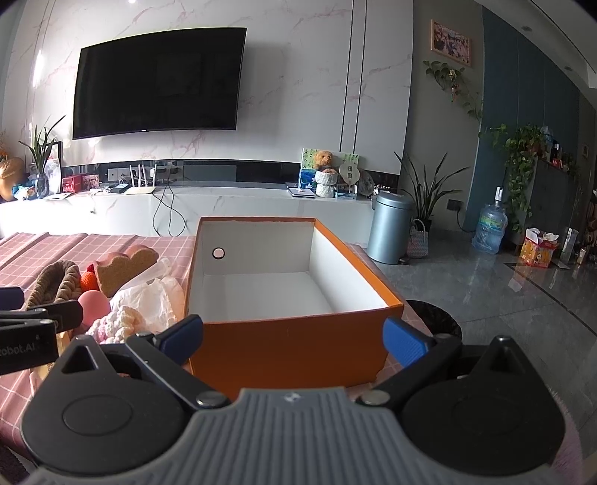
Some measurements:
Q1. The spot at x=136, y=128 — depth (feet)? Tell me briefly.
A1. I'd say 4.7 ft.

Q2. Can you tell if the white marble TV bench at pixel x=187, y=209 is more than 3 ft away from the camera? (Y/N)
A2. Y

Q3. Out of the spot at x=182, y=44 and the open orange box at pixel x=295, y=347, which is closer in? Tell me briefly.
A3. Looks like the open orange box at pixel x=295, y=347.

Q4. How much distance lies between the spot at x=434, y=83 and the spot at x=216, y=196, point to point (feet)? Tell me briefly.
A4. They're about 5.9 ft apart.

Q5. How far does the wall-mounted TV at pixel x=157, y=82 sit from the spot at x=342, y=199 (feet)? Tell me briefly.
A5. Looks like 4.6 ft.

